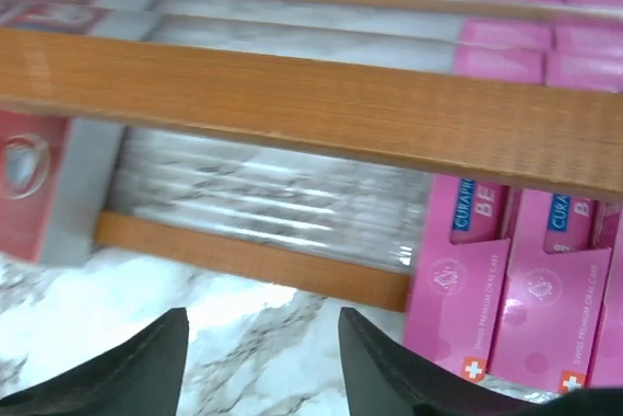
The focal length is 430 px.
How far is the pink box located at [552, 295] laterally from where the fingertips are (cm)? Should be 11.9 centimetres to the right.
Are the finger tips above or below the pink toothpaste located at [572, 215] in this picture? In the picture, the finger tips are below the pink toothpaste located at [572, 215].
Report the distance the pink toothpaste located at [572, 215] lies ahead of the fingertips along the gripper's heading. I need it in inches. 1.9 inches ahead.
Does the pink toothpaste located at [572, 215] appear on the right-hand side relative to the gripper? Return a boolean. true
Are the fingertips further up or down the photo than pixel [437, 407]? The fingertips are further up in the photo.
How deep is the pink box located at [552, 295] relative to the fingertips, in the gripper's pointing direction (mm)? 21 millimetres more.
